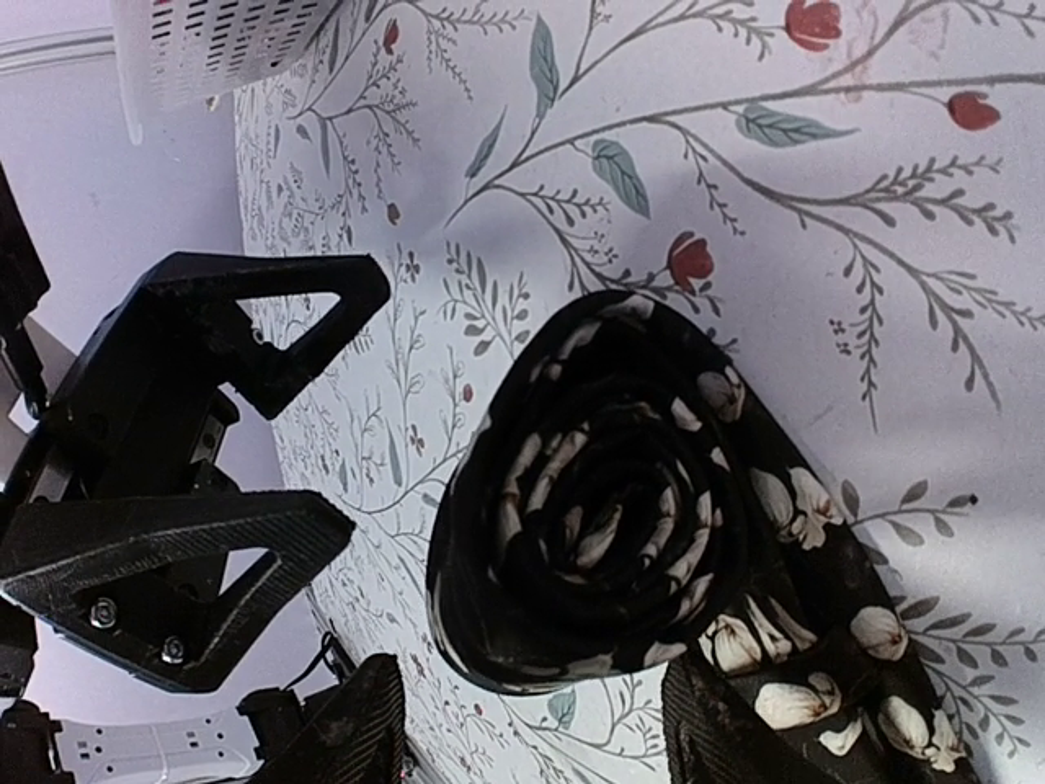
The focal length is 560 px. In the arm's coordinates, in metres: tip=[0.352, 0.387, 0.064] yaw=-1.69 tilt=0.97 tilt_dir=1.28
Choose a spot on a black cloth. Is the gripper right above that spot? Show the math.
Black cloth: at (632, 521)
Spot straight below the gripper: (705, 574)
Gap right in the picture ~ 0.000 m
Gap up in the picture ~ 0.025 m
Picture right, in the arm's axes = (cos(yaw), sin(yaw)) = (cos(-1.69), sin(-1.69)) = (-0.119, -0.993)
Picture up, in the arm's axes = (-sin(yaw), cos(yaw)) = (0.993, -0.119)
Move = gap right * picture right + gap up * picture up = 0.000 * (-0.119, -0.993) + 0.025 * (0.993, -0.119) = (0.025, -0.003) m
New position = tip + move = (0.352, 0.387) + (0.025, -0.003) = (0.377, 0.384) m
Distance to move = sqrt(0.025**2 + (-0.003)**2) = 0.025 m
Lined up (within 0.02 m)? 0.025 >= 0.02, so no
